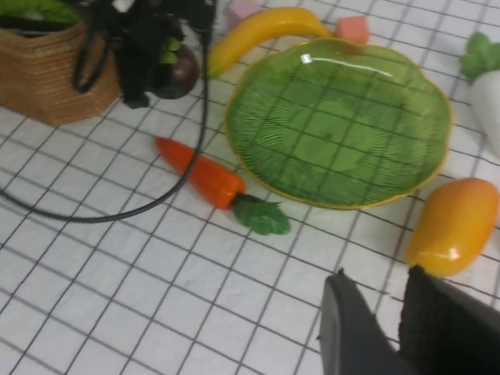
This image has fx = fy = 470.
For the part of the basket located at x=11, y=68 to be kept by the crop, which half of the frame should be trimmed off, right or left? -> right
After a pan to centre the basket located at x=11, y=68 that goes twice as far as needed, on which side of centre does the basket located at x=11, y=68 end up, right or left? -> right
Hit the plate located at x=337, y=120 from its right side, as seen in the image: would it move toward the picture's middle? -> yes
